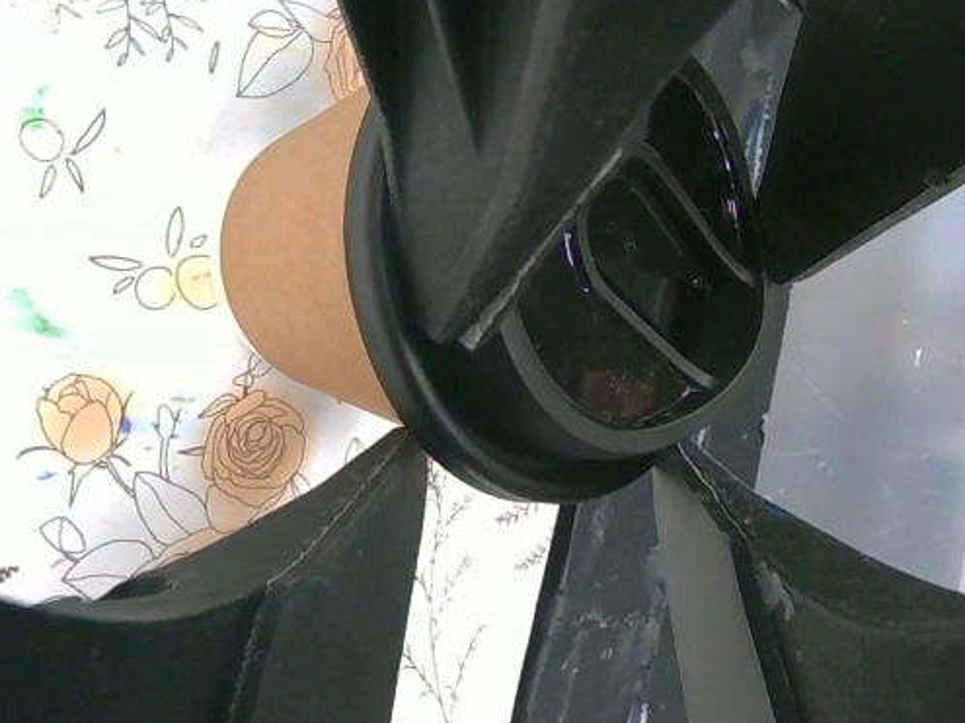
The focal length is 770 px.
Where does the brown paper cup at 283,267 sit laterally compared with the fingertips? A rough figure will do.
left 5 cm

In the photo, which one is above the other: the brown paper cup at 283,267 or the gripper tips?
the brown paper cup at 283,267

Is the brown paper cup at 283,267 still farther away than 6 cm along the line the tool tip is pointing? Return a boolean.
false

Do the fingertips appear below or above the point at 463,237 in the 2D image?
below

